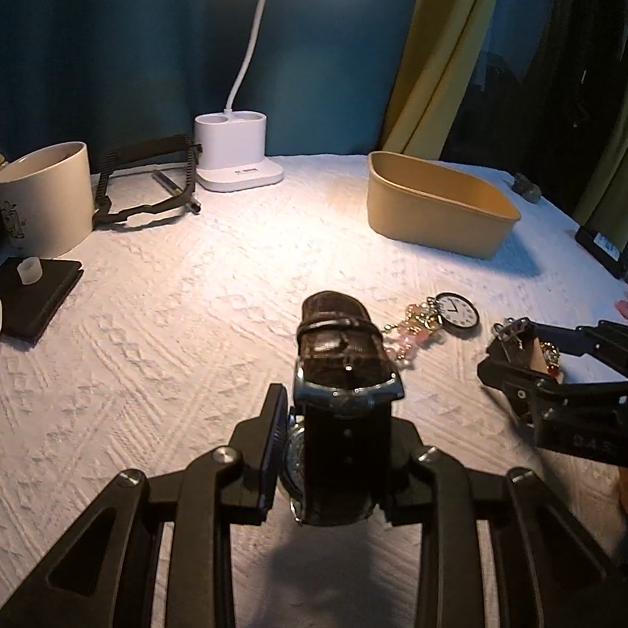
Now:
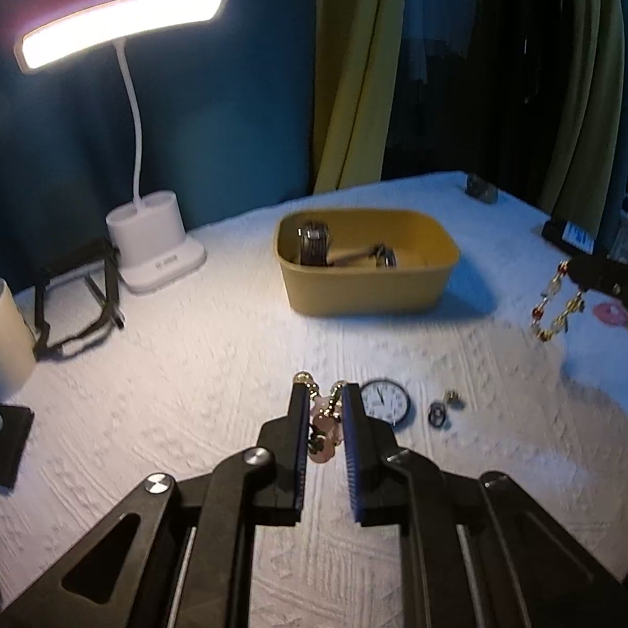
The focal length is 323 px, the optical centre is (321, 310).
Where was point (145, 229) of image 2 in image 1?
[232, 136]
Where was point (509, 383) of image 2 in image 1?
hidden
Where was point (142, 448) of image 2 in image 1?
[217, 311]
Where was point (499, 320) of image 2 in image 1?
[541, 283]
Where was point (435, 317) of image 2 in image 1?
[491, 265]
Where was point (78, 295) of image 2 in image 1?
[144, 185]
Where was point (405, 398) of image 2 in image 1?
[474, 312]
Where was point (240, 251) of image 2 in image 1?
[315, 180]
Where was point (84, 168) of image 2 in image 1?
[180, 71]
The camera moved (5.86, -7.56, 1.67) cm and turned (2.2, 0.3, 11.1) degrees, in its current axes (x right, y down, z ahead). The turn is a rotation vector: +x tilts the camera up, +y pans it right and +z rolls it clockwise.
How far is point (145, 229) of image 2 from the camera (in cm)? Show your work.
Same point in image 1: (232, 136)
Lens distortion: too large to triangulate
Estimated depth ≈ 32.0 cm
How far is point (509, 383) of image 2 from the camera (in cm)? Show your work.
Same point in image 1: hidden, so can't triangulate
Estimated depth ≈ 23.2 cm
